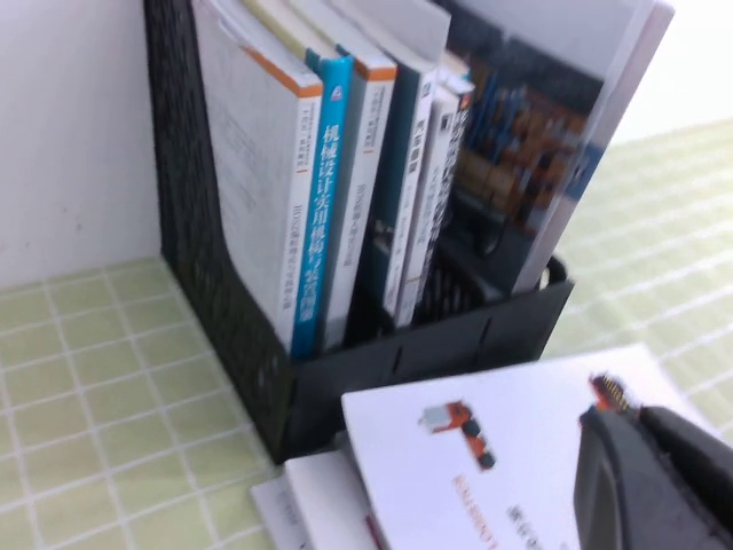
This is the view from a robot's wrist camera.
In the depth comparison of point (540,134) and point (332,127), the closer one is point (332,127).
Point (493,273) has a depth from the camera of 0.581m.
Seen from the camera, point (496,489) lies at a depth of 0.475m.
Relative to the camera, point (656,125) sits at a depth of 0.999m.
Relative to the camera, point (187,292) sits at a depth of 0.618m.
